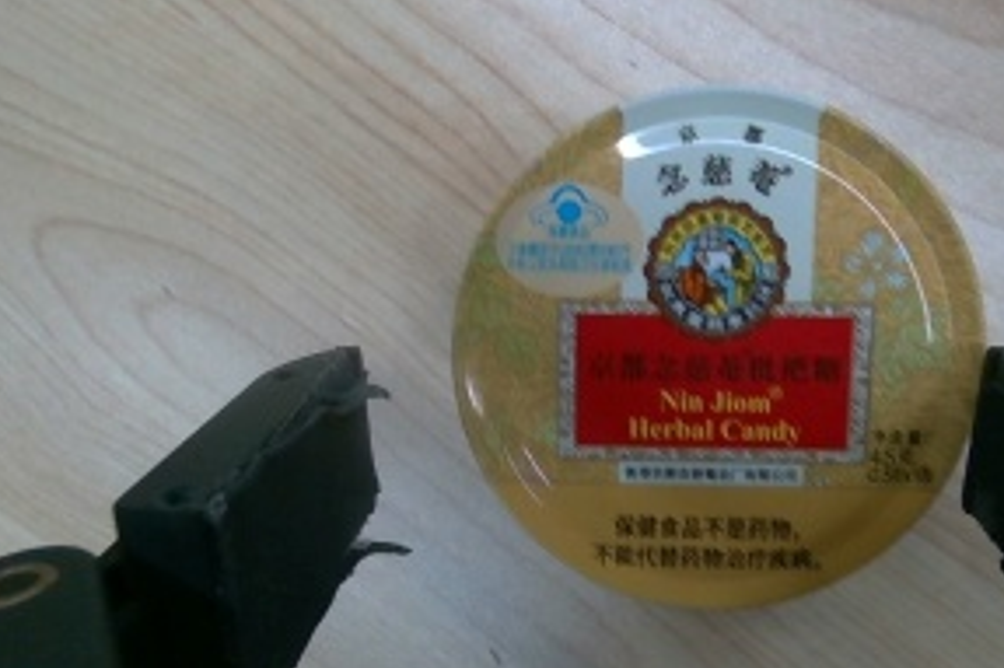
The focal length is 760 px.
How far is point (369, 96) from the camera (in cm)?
11.8
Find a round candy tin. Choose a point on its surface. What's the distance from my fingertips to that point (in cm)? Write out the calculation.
Where the fingertips would meet: pixel (667, 390), depth ≈ 11.2 cm
Round candy tin: pixel (718, 320), depth ≈ 9.7 cm
Ahead = object depth - fingertip depth = 9.7 - 11.2 = -1.5 cm
Right of the fingertips ≈ 0.5 cm
Down from the fingertips ≈ -1.0 cm
Distance = sqrt(ahead^2 + right^2 + down^2) = sqrt((-1.5)^2 + 0.5^2 + (-1.0)^2) = 1.9 cm
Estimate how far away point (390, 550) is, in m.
0.13
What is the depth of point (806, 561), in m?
0.10
